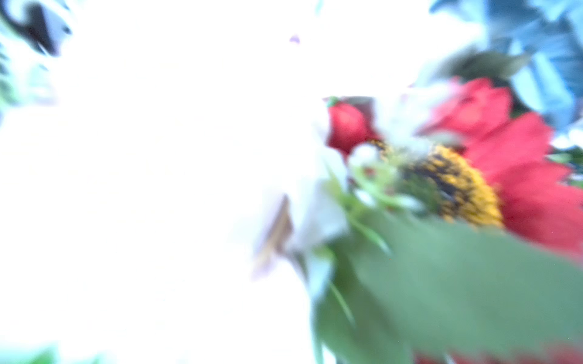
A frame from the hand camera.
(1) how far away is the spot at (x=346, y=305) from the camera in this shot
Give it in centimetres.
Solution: 6.2 cm
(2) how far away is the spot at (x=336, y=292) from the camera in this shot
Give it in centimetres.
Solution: 6.3 cm
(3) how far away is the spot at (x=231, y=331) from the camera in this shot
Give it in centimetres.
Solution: 5.7 cm
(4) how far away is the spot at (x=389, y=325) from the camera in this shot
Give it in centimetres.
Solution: 5.9 cm
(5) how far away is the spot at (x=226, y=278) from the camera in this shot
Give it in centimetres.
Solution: 5.7 cm
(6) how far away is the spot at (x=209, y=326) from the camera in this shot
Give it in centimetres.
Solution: 5.6 cm
